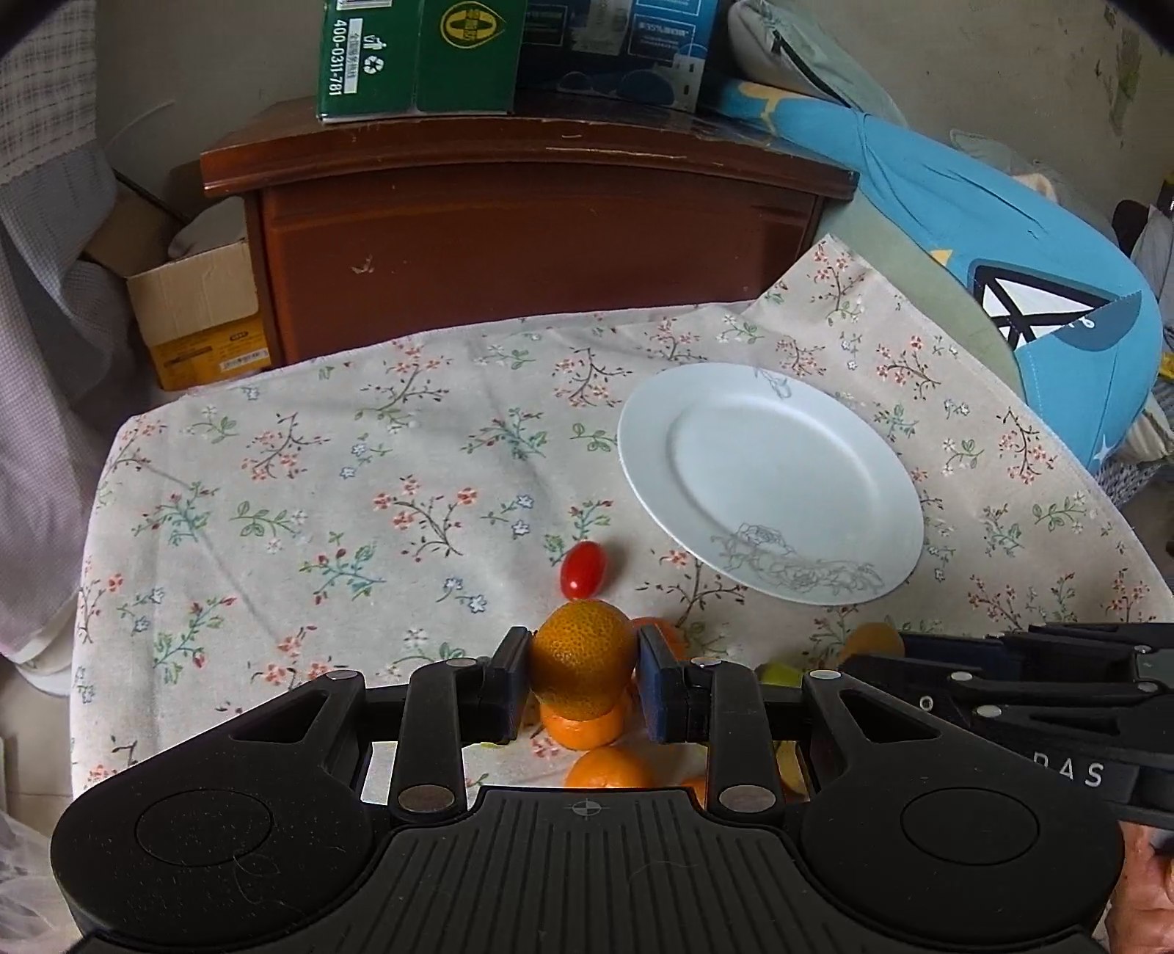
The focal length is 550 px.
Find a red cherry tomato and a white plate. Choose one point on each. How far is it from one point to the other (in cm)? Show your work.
Red cherry tomato: at (580, 577), depth ≈ 24.6 cm
White plate: at (752, 468), depth ≈ 33.0 cm
Gap across the image ≈ 11.9 cm
Depth gap = 33.0 − 24.6 = 8.4 cm
Distance = √(gap across the image² + depth gap²) = √(11.9² + 8.4²) = 14.6 cm
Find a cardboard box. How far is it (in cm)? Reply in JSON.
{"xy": [393, 57], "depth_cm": 21.0}
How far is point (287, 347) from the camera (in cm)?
32.9
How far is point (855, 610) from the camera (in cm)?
26.6
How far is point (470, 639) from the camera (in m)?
0.233
